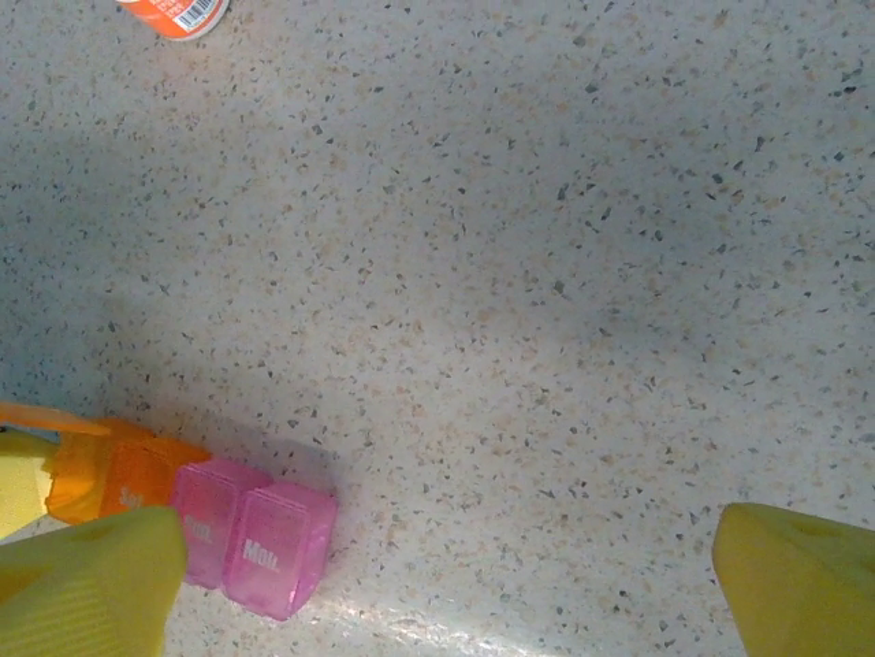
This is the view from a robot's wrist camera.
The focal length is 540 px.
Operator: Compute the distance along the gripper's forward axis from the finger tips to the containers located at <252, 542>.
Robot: Around 6.1 cm.
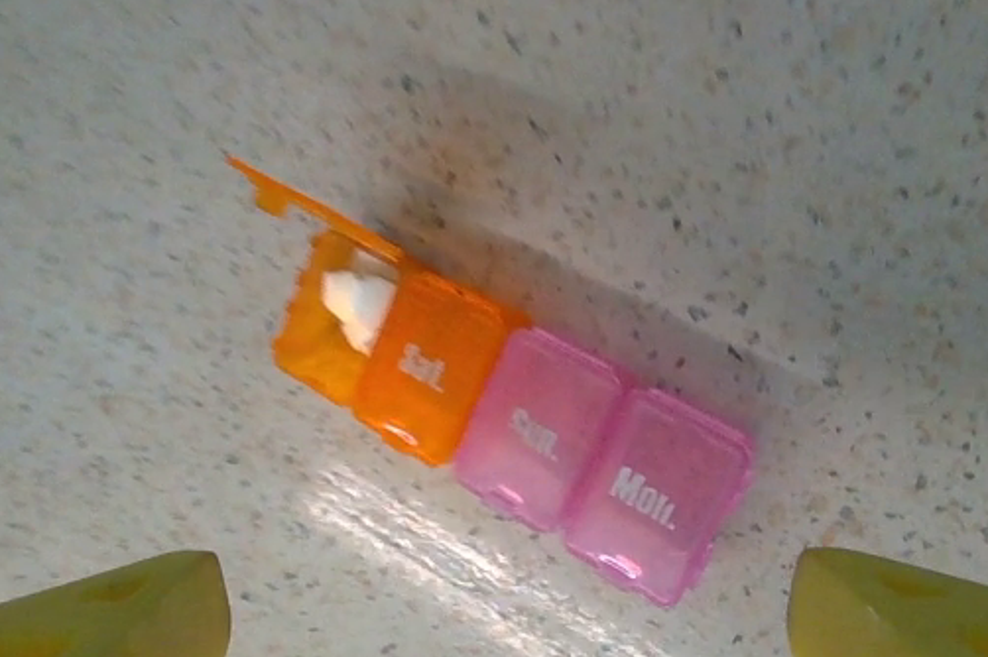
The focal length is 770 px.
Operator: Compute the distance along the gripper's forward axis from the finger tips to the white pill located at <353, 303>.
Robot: Around 10.2 cm.
